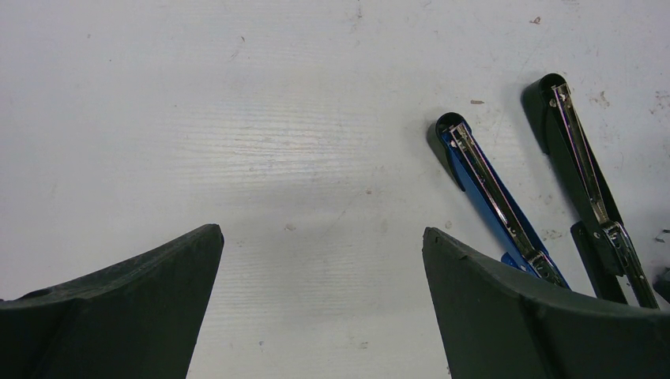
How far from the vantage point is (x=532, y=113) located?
11.64 inches

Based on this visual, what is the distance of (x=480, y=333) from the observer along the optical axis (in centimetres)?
9.0

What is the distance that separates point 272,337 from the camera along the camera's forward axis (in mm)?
282

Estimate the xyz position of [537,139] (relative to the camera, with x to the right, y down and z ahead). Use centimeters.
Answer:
(18.4, -4.9, 30.5)

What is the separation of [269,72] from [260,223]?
12.2cm

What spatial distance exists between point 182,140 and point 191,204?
0.051 m

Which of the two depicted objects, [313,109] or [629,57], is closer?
[313,109]

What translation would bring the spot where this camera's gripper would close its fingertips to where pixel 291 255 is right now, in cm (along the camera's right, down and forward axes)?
(-2.9, 3.4, 13.1)

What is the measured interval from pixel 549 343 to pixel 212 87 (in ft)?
0.881

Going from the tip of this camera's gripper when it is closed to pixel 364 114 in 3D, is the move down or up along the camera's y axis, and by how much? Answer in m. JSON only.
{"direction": "up", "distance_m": 0.082}

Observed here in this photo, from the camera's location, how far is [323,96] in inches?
10.97

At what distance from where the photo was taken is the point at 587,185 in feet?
0.939

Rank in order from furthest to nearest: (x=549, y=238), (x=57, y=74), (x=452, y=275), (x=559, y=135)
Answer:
1. (x=549, y=238)
2. (x=559, y=135)
3. (x=57, y=74)
4. (x=452, y=275)

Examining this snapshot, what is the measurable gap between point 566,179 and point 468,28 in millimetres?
158

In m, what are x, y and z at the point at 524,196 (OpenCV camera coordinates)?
(0.173, 0.002, 0.307)

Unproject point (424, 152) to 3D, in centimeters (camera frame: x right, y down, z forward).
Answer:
(7.8, -3.5, 29.3)

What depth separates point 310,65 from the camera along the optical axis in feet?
0.906

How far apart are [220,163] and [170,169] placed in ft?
0.127

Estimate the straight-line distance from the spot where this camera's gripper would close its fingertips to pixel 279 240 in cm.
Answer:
13.7

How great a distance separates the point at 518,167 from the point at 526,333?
27.3 cm

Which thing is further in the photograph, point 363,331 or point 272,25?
point 363,331

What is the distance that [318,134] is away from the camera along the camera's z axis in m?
0.279

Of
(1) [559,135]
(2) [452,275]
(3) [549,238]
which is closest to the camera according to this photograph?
(2) [452,275]

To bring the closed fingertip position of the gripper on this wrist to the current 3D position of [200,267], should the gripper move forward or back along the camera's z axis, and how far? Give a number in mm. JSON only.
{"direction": "back", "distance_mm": 24}

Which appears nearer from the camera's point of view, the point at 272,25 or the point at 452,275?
the point at 452,275

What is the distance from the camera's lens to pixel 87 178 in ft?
0.842

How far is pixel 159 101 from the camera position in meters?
0.261
